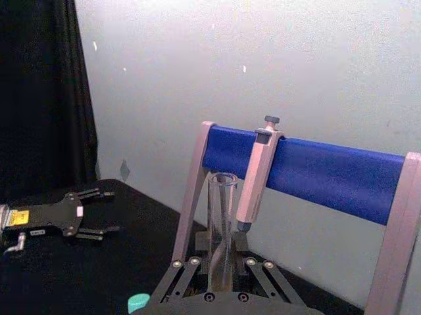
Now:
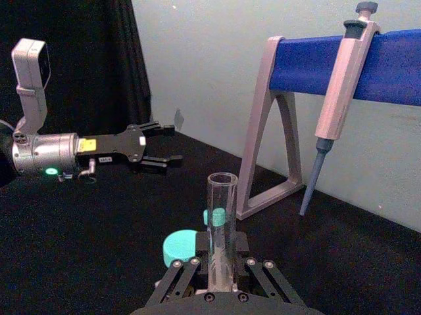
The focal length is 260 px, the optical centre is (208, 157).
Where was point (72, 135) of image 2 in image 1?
[2, 207]
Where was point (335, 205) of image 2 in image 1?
hidden
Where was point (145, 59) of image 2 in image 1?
[93, 109]
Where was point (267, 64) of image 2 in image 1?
[200, 145]
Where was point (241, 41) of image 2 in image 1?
[183, 110]
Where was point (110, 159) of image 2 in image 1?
[42, 232]
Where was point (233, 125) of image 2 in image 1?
[176, 182]
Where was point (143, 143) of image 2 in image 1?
[80, 214]
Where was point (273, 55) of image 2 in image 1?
[206, 137]
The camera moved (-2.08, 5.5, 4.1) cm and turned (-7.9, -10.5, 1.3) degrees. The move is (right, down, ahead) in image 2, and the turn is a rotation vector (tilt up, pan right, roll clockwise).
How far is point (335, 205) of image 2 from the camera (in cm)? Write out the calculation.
In image 1: hidden, so can't triangulate
Depth ≈ 44.6 cm
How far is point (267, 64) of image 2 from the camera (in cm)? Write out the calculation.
In image 1: (200, 145)
Lens distortion: small
Without the rotation = (200, 145) rotated by (7.9, 10.5, -1.3) degrees = (248, 108)
Shift in y = 108 - 64 = 44 px
Pixels from centre = 108 - 157 = -49 px
Depth = (focal length * move down - pixels from centre * move ahead) / shift = (260 * 5.5 - (-49) * 4.1) / 44 = (1430 - (-200.9)) / 44 = 1630.9 / 44 = 37.1 cm
